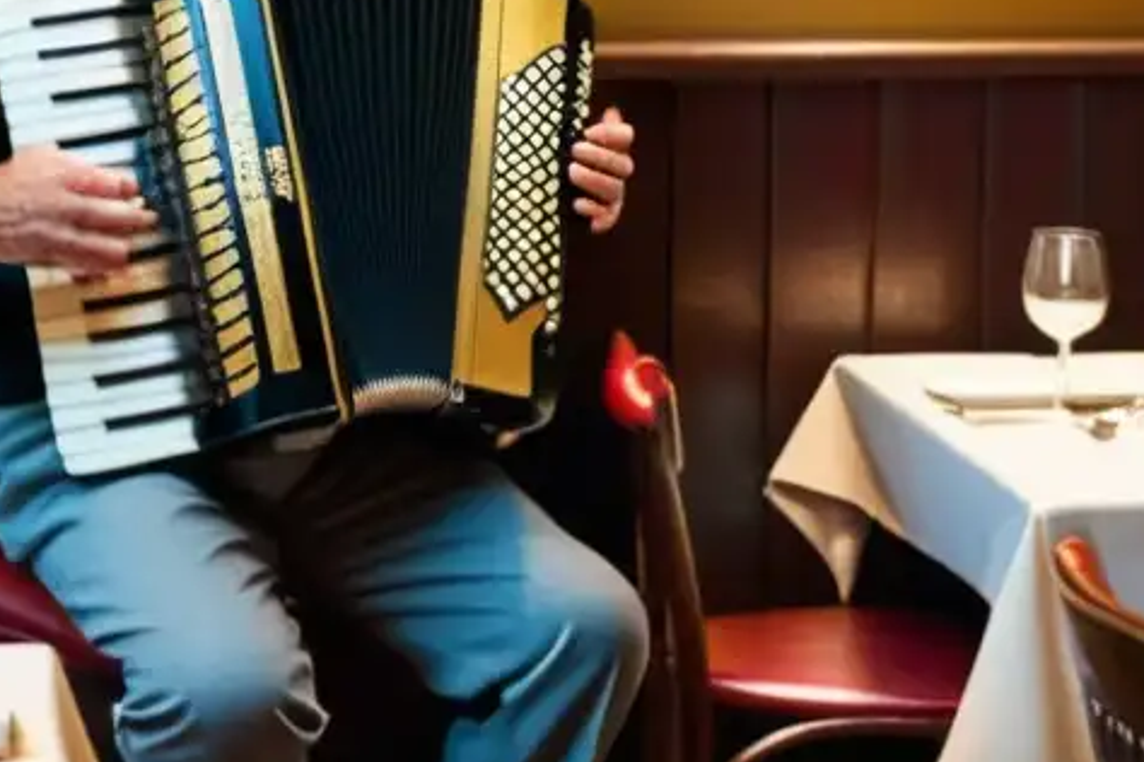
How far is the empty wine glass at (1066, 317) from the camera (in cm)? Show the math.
Edges: (1065, 226), (1065, 406)
True size ≈ 20.2 cm
Apparent size = 406 - 226 = 180 px
Focal length ≈ 2700 px
Distance from the camera = focal length * true size / apparent size = 2700 * 20.2 / 180 = 303.0 cm
